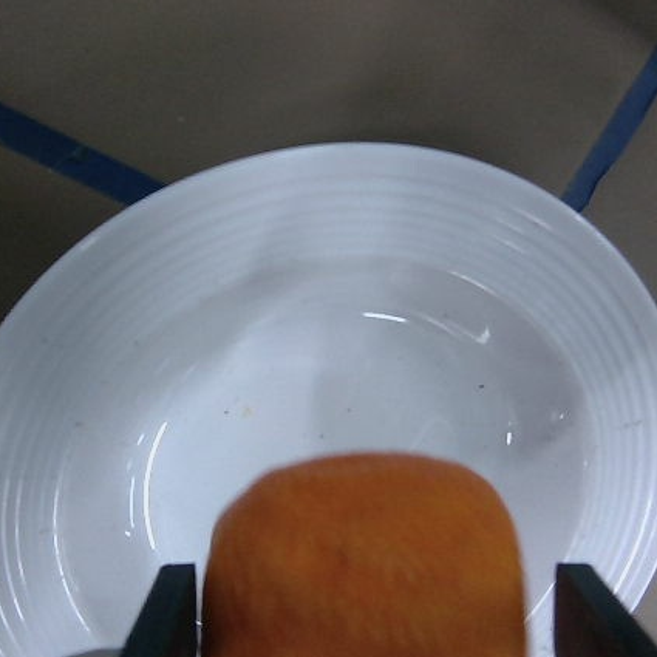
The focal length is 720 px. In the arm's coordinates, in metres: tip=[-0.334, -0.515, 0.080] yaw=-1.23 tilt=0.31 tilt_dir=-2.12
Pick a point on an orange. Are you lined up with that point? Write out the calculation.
Orange: pixel (364, 580)
Going straight down, the gripper lands at: (370, 593)
Gap right in the picture ≈ -0.004 m
Gap up in the picture ≈ 0.014 m
Picture right, in the arm's axes = (cos(yaw), sin(yaw)) = (cos(-1.23), sin(-1.23)) = (0.334, -0.942)
Picture up, in the arm's axes = (-sin(yaw), cos(yaw)) = (0.942, 0.334)
Move = gap right × picture right + gap up × picture up = -0.004 × (0.334, -0.942) + 0.014 × (0.942, 0.334) = (0.012, 0.008) m
Target = tip + move = (-0.334, -0.515) + (0.012, 0.008) = (-0.322, -0.507) m
Distance to move = √(0.012² + 0.008²) = 0.014 m
Lined up (within 0.02 m)? 0.014 < 0.02, so yes
